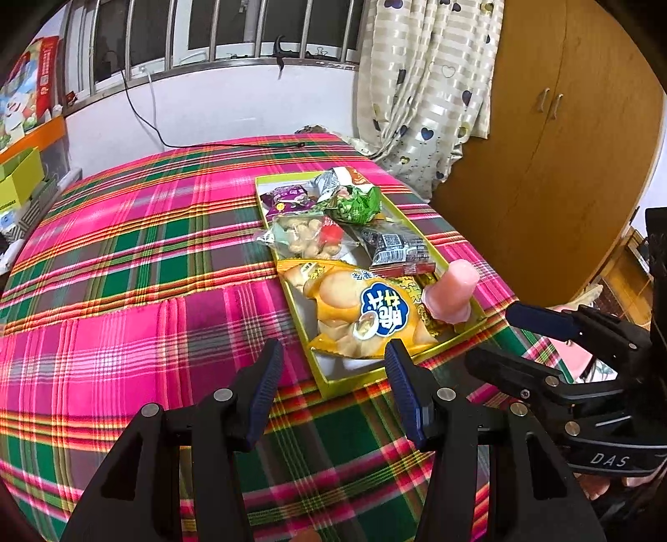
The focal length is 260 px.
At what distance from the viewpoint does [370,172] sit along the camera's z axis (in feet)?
1.47

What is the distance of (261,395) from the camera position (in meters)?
0.08

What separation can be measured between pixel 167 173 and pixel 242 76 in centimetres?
44.1

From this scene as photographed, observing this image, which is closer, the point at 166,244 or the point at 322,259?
the point at 322,259

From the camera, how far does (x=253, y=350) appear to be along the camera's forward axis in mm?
186

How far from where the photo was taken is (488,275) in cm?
28.3

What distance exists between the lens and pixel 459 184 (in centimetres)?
93.3

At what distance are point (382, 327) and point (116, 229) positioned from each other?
36.1 cm

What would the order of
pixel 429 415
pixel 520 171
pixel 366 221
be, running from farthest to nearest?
pixel 520 171 → pixel 366 221 → pixel 429 415

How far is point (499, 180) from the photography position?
755mm

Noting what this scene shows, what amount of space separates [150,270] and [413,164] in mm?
932

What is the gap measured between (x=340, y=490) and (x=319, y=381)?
0.256 feet

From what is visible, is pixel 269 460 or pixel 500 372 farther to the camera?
pixel 269 460

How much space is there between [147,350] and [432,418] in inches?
8.22

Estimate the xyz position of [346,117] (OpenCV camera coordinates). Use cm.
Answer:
(5.1, -56.7, 76.4)

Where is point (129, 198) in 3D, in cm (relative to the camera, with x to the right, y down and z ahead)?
(-34.0, -13.8, 31.6)

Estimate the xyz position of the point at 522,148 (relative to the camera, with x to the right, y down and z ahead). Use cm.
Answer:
(66.5, -45.8, 61.8)

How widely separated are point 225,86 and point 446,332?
82.8 centimetres

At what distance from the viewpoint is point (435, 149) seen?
81.3cm

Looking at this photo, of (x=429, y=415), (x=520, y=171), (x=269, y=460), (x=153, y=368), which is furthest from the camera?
(x=520, y=171)

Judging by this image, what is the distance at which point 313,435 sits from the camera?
5.85 inches

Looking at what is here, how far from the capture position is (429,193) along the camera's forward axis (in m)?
1.04

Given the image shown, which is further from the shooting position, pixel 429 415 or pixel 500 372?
pixel 500 372
